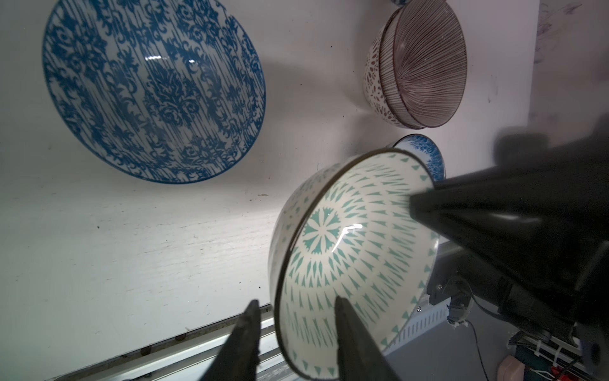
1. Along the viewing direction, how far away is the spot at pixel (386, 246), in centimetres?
15.3cm
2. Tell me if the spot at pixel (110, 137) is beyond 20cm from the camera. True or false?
False
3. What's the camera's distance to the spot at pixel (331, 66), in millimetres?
242mm
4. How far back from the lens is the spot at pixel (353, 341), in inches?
2.7in
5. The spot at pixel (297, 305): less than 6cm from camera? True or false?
False
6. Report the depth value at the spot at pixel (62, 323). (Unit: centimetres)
16.6cm
